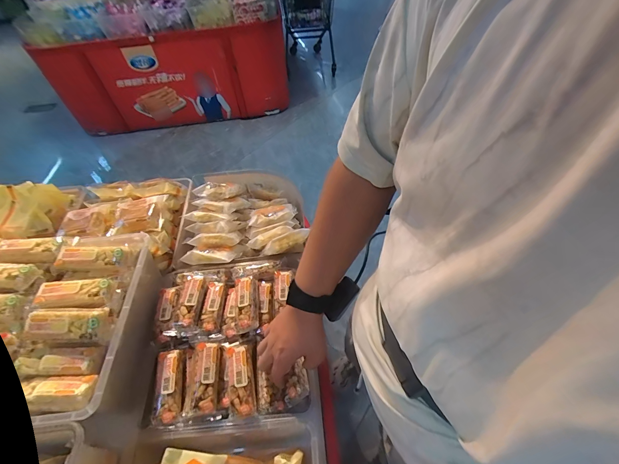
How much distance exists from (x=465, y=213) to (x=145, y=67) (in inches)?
99.28

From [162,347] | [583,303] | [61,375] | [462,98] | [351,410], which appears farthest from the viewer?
[351,410]

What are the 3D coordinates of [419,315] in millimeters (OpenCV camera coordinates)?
(87, 65, 234)

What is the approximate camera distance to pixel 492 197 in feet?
0.583

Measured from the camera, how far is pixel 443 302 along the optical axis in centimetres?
21.4

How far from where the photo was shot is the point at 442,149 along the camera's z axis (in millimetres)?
206

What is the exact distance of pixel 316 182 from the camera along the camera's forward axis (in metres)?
1.968

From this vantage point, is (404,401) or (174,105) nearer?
(404,401)

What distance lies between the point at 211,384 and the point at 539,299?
0.475 metres

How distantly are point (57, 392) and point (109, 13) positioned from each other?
251.7 centimetres

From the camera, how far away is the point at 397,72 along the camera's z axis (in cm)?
26.5

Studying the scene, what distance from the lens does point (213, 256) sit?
0.637m

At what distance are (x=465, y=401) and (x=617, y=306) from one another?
130 mm

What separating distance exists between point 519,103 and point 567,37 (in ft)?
0.100

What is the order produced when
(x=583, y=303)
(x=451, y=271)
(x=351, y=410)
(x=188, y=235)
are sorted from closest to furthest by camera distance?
(x=583, y=303) → (x=451, y=271) → (x=188, y=235) → (x=351, y=410)

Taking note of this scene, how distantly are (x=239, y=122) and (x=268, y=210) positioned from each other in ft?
6.582

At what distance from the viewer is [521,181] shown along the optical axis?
161mm

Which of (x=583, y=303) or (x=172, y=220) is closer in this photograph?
(x=583, y=303)

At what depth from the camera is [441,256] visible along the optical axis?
8.88 inches

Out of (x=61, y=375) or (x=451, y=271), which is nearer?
(x=451, y=271)

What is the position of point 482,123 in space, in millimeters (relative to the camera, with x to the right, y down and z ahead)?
(101, -64, 173)

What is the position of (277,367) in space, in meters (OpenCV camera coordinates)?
(-0.049, 0.207, 0.457)

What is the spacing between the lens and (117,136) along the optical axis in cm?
222.1
